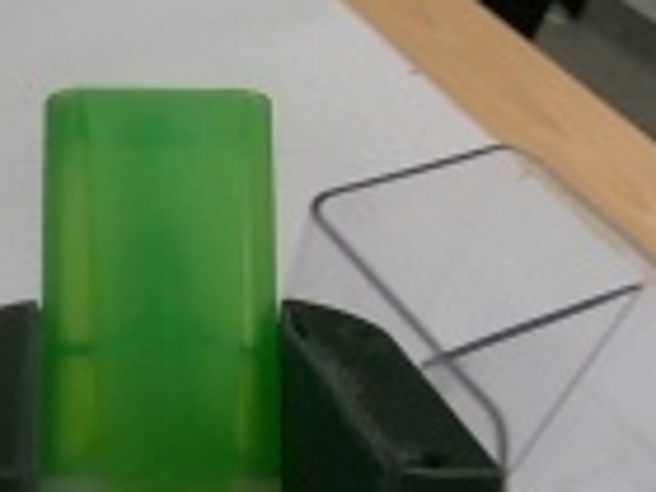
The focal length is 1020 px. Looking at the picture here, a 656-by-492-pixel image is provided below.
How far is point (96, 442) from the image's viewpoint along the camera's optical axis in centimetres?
8.0

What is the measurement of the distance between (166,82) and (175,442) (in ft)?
1.16

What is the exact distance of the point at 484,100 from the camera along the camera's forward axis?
0.49m

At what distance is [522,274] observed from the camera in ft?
1.08

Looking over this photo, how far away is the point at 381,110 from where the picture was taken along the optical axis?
0.44 metres

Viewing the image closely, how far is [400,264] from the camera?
12.89 inches

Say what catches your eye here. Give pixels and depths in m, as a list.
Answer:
- green highlighter [156, 302]: 0.084 m

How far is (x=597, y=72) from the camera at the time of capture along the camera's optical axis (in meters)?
1.91

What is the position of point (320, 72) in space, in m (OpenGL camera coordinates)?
(-0.005, 0.072, -0.446)

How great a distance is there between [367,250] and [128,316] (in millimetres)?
239

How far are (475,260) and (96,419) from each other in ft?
0.84

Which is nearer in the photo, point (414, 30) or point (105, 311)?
point (105, 311)

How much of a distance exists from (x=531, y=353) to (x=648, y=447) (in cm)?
4.0

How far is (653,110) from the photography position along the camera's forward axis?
1.84 metres

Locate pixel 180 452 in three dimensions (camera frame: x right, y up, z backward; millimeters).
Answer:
(-12, -17, -82)

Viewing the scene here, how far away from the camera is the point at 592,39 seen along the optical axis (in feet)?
6.47

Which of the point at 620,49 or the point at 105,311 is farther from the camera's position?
the point at 620,49
